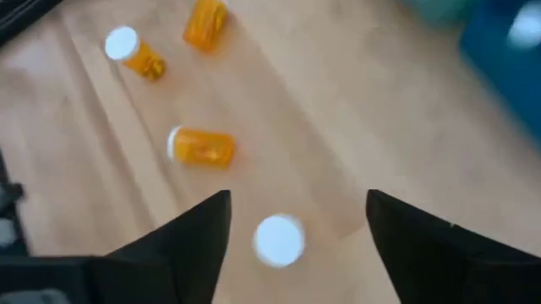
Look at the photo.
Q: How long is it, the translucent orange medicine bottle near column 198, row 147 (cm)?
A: approximately 7.7 cm
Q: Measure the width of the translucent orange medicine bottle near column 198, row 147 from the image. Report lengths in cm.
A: approximately 4.0 cm
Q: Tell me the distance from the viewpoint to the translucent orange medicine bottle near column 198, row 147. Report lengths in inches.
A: approximately 12.5 in
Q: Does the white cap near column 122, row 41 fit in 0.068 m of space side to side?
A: yes
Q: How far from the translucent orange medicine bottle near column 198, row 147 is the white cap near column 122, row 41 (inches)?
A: approximately 6.4 in
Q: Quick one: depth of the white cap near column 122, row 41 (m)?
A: approximately 0.329 m
